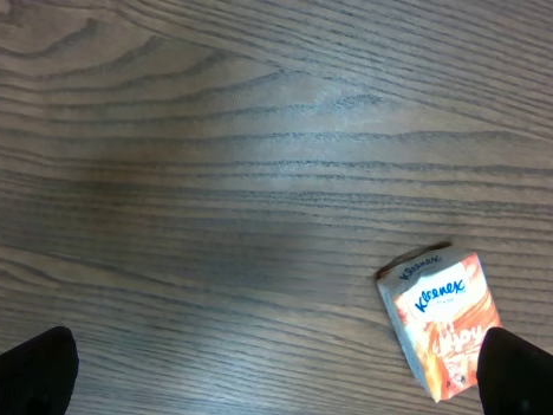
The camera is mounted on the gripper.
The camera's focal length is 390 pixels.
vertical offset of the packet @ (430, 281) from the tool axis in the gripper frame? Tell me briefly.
Move 2.0 inches down.
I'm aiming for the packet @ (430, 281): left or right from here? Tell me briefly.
The packet @ (430, 281) lies to the gripper's right.
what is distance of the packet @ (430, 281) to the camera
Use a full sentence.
Looking through the camera, the packet @ (430, 281) is about 8.1 inches away.
